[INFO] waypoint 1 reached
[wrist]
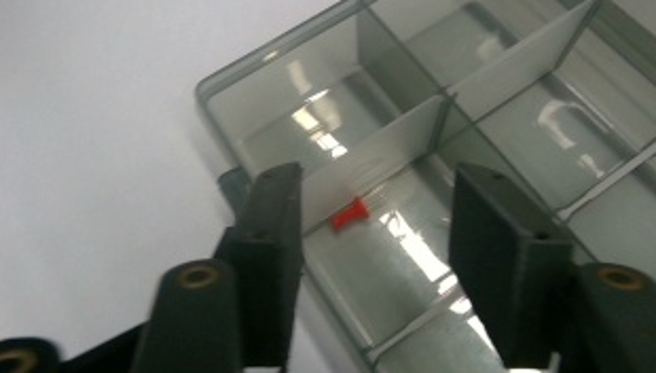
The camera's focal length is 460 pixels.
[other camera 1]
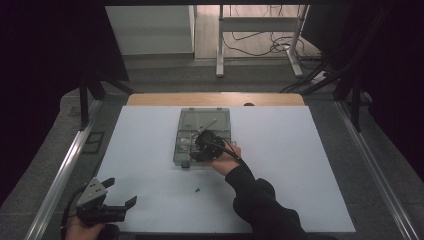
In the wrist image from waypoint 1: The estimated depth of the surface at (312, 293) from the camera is 15.5 cm.
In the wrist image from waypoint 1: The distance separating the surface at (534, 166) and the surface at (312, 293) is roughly 9.4 cm.
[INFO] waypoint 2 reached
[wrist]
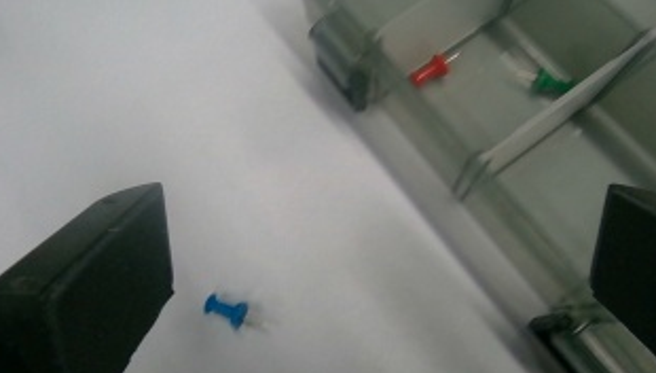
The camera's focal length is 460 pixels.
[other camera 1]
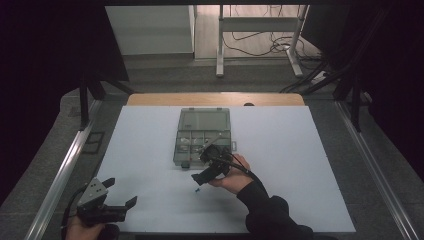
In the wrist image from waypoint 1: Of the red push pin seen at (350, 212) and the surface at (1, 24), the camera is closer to the red push pin seen at (350, 212).
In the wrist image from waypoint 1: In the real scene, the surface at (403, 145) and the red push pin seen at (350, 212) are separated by 3.1 cm, point to point.
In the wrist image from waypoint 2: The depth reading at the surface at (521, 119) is 16.8 cm.
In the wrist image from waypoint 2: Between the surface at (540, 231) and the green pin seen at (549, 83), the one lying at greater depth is the green pin seen at (549, 83).
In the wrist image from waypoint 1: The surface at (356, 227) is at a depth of 16.6 cm.
